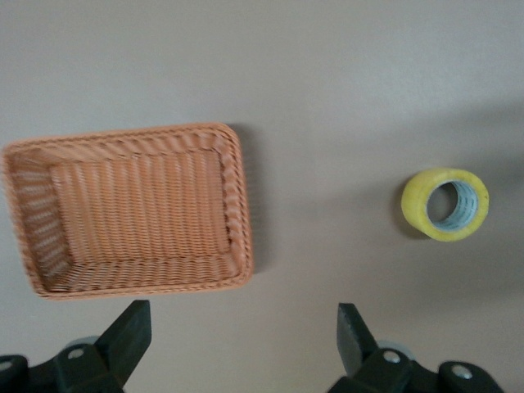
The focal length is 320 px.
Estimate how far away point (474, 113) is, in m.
0.49
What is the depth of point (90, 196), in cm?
51.2
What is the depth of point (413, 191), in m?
0.48
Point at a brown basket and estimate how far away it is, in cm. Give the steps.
Position in the image: (132, 212)
Opposite edges: (14, 224), (245, 203)
Size in the image = √((245 - 14)² + (224 - 203)²) = 232 px
Actual size ≈ 34.3 cm
Distance = focal length × actual size / size in the image = 320 × 34.3 / 232 = 47.3 cm
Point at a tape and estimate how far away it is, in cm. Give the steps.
Position in the image: (470, 212)
Opposite edges: (444, 168), (444, 241)
Size in the image = 241 - 168 = 73 px
Actual size ≈ 11.2 cm
Distance = focal length × actual size / size in the image = 320 × 11.2 / 73 = 49.1 cm
